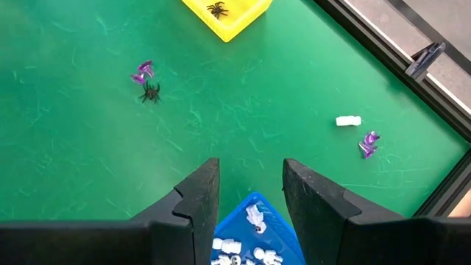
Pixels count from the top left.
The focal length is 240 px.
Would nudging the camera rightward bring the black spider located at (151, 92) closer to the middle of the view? No.
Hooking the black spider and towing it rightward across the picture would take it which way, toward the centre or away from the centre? Toward the centre.
